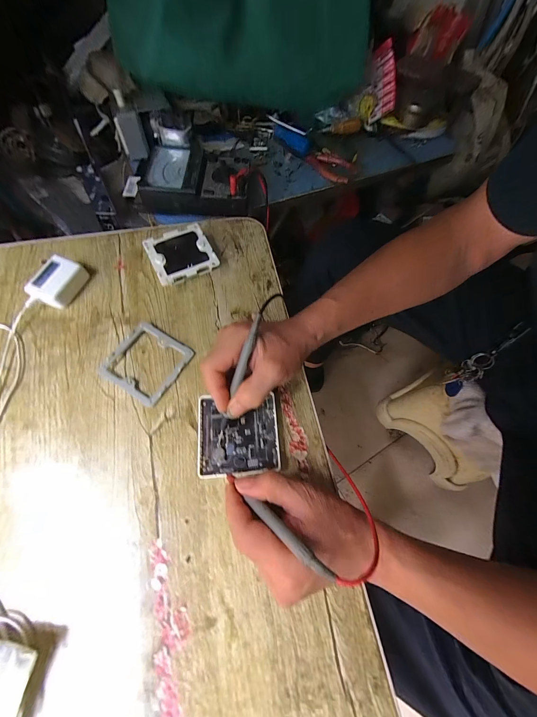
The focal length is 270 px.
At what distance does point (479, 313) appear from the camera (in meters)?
0.419

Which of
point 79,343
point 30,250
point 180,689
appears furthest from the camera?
point 30,250

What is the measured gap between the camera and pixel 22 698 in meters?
0.212

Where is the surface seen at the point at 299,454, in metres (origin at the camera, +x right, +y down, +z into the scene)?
(0.036, 0.108, 0.304)

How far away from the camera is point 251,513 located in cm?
22.5

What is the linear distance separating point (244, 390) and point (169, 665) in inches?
9.63

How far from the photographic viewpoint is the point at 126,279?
38.4 cm

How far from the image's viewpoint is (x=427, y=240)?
31.0cm

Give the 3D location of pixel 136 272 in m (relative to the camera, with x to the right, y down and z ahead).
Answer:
(-0.192, -0.124, 0.390)

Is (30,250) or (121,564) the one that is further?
(30,250)

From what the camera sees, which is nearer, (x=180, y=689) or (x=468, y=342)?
(x=180, y=689)

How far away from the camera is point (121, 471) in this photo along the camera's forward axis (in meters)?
0.289

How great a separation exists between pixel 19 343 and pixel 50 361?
5.1 centimetres

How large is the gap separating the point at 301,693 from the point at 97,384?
0.358 meters

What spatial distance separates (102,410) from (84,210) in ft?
1.978

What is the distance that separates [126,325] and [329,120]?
1.886 feet

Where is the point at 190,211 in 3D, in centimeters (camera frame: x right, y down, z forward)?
(-12.7, -23.8, 43.7)

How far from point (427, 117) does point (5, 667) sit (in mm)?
976

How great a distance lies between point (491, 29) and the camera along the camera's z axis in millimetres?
720

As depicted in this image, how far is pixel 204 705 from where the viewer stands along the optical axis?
0.742 ft

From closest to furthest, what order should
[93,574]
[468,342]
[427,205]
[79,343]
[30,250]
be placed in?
[93,574] < [79,343] < [30,250] < [468,342] < [427,205]

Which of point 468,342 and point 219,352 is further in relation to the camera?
point 468,342

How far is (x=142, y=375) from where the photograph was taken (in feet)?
1.083
